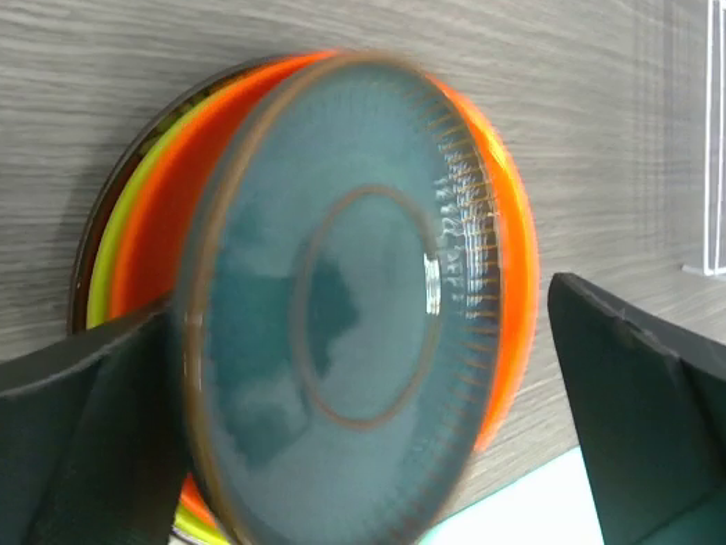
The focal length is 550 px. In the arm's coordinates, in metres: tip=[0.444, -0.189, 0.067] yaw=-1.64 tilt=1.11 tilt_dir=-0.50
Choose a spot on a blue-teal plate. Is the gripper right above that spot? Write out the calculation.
Blue-teal plate: at (337, 305)
Spot straight below the gripper: (372, 280)
Gap right in the picture ≈ -0.013 m
Gap up in the picture ≈ -0.006 m
Picture right, in the arm's axes = (cos(yaw), sin(yaw)) = (cos(-1.64), sin(-1.64)) = (-0.069, -0.998)
Picture up, in the arm's axes = (-sin(yaw), cos(yaw)) = (0.998, -0.069)
Move = gap right × picture right + gap up × picture up = -0.013 × (-0.069, -0.998) + (-0.006) × (0.998, -0.069) = (-0.005, 0.013) m
New position = tip + move = (0.444, -0.189) + (-0.005, 0.013) = (0.439, -0.176) m
Length of the move = √((-0.005)² + 0.013²) = 0.014 m
Lined up (within 0.02 m)? 0.014 < 0.02, so yes
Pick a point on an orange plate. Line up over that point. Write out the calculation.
Orange plate: at (516, 215)
Spot straight below the gripper: (372, 280)
Gap right in the picture ≈ 0.073 m
Gap up in the picture ≈ 0.022 m
Picture right, in the arm's axes = (cos(yaw), sin(yaw)) = (cos(-1.64), sin(-1.64)) = (-0.069, -0.998)
Picture up, in the arm's axes = (-sin(yaw), cos(yaw)) = (0.998, -0.069)
Move = gap right × picture right + gap up × picture up = 0.073 × (-0.069, -0.998) + 0.022 × (0.998, -0.069) = (0.017, -0.074) m
New position = tip + move = (0.444, -0.189) + (0.017, -0.074) = (0.461, -0.263) m
Length of the move = √(0.017² + (-0.074)²) = 0.076 m
Lined up to begin with (within 0.02 m)? 0.076 ≥ 0.02, so no
